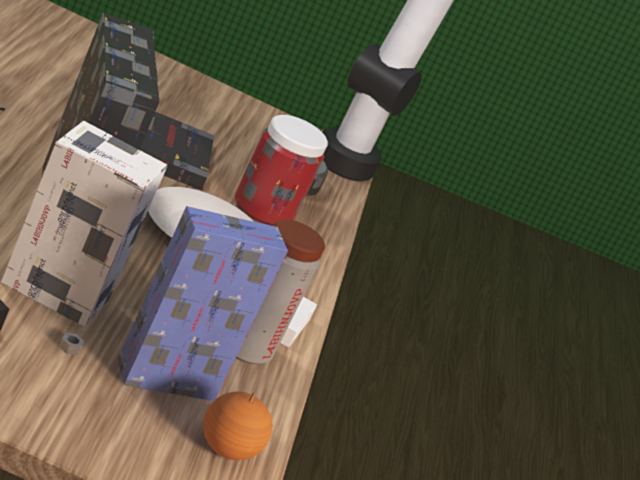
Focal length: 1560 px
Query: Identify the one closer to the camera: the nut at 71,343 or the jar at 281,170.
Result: the nut
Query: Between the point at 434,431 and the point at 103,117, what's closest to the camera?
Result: the point at 103,117
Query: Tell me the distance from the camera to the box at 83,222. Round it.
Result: ~5ft
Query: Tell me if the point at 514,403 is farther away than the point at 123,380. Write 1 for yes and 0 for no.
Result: 1
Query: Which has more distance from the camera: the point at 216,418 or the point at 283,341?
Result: the point at 283,341
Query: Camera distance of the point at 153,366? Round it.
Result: ~5ft
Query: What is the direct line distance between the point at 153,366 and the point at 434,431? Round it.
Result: ~7ft
